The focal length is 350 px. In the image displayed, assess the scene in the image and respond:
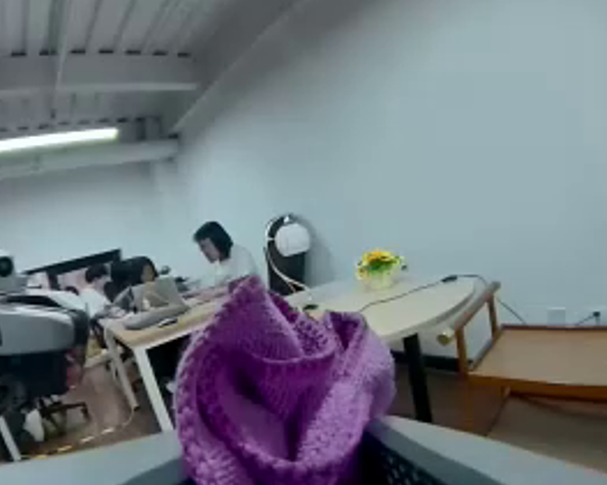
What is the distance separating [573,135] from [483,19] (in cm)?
66.7

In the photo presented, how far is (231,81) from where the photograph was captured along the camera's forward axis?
2948mm

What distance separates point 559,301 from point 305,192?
1759 mm

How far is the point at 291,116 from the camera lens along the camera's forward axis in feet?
8.072

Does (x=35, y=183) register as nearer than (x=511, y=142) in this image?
No

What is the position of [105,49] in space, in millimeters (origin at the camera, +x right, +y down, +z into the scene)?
(-1687, -1625, 2542)

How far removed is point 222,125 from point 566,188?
2856 mm

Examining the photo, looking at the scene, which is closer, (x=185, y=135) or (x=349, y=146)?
(x=349, y=146)

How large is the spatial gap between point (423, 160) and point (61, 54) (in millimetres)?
2428

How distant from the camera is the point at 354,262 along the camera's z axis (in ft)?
7.547

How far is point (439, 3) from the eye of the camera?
1.455 m

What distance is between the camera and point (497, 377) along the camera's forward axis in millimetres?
646

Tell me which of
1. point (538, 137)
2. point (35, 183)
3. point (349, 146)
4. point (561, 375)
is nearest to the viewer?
point (561, 375)

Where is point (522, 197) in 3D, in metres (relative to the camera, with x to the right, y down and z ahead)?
(0.985, -0.209, 1.395)

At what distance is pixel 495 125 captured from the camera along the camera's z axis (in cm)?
142.0

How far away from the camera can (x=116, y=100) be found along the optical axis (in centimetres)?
355.0

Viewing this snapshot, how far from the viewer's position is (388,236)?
6.695 ft
